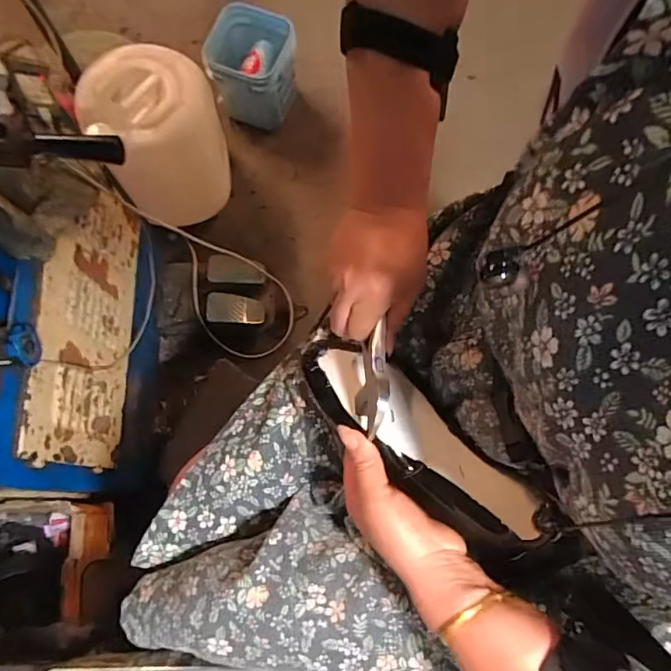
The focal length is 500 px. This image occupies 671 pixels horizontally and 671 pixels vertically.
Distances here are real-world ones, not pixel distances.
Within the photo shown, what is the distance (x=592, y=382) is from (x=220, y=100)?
152.8 cm

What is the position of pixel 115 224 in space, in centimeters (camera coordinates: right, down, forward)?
(-44.1, -21.6, 105.2)

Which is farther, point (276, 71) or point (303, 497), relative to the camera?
point (276, 71)

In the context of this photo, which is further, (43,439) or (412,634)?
(43,439)

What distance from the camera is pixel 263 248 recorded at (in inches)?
55.67

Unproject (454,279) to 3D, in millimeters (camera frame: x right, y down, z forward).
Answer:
(109, -48, 463)

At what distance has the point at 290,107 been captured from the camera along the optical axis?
1.599 metres

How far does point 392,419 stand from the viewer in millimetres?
402

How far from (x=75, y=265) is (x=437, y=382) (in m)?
0.736

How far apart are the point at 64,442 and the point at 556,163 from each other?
2.793 feet

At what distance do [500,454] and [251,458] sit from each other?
232 mm

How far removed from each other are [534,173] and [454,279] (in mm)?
213

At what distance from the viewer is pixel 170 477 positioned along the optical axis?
1124 mm

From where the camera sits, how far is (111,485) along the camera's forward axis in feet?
3.205

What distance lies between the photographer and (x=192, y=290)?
1.369 metres

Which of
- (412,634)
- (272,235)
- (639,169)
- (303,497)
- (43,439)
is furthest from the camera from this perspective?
(272,235)

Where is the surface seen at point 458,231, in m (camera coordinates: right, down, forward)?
(0.112, -0.091, 0.465)

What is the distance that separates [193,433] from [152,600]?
0.681m

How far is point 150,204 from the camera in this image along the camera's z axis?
1289 millimetres

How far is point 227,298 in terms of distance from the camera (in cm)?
128.2

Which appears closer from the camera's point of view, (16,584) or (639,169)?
(639,169)

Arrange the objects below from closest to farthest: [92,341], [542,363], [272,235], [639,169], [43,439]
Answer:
[639,169], [542,363], [43,439], [92,341], [272,235]

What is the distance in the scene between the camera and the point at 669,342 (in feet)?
0.627
